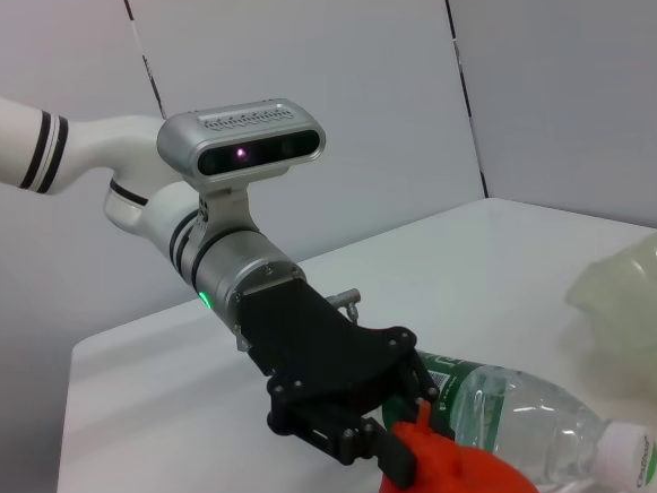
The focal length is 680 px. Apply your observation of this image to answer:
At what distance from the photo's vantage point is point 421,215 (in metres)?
1.010

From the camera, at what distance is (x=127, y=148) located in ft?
1.725

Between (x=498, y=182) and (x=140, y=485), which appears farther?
(x=498, y=182)

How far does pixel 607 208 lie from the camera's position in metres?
0.781

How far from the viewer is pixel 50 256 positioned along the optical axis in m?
0.882

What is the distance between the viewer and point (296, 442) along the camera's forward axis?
496 mm

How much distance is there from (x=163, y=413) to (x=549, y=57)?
57.3cm

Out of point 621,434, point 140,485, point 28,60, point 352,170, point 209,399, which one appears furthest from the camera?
point 352,170

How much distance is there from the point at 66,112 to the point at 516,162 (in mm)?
583

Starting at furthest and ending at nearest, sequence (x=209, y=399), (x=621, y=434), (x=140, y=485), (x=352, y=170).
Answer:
(x=352, y=170) → (x=209, y=399) → (x=140, y=485) → (x=621, y=434)

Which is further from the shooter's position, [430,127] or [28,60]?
[430,127]

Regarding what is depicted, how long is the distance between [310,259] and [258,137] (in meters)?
0.571

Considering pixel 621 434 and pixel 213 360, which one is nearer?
pixel 621 434

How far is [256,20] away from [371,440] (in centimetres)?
70.4

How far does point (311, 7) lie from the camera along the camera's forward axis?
0.906 m

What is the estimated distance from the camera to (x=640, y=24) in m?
0.645

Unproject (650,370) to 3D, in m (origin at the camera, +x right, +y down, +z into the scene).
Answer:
(0.208, 0.080, 0.441)

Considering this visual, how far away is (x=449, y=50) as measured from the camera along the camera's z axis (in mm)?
969

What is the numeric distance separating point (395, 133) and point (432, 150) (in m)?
0.063

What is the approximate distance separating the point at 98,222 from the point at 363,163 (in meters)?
0.363

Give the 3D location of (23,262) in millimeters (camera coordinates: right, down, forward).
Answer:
(-380, 20, 875)

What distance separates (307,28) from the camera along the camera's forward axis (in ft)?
2.986

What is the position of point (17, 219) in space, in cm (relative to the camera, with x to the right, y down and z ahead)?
(-38.2, -3.3, 86.3)
